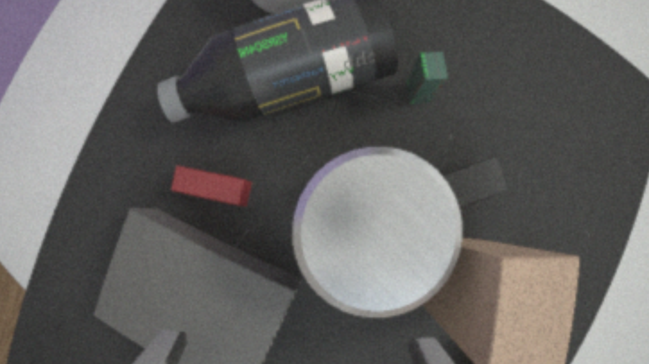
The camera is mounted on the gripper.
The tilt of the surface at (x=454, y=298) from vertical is 0 degrees.
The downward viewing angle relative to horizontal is 85 degrees.
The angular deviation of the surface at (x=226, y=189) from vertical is 90 degrees.
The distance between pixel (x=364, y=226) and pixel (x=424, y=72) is 11.3 centimetres.
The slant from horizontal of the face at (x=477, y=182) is 0 degrees.
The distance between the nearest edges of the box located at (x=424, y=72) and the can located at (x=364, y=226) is 5.6 centimetres.
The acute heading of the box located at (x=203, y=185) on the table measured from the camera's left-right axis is 11 degrees.
